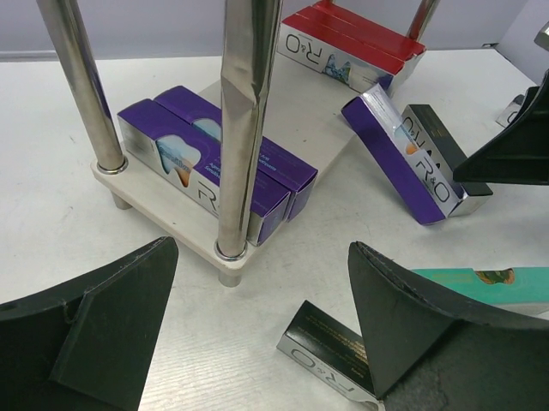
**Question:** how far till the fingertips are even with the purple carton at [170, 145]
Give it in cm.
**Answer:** 16.1 centimeters

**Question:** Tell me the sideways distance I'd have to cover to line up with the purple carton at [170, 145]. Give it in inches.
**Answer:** 3.6 inches left

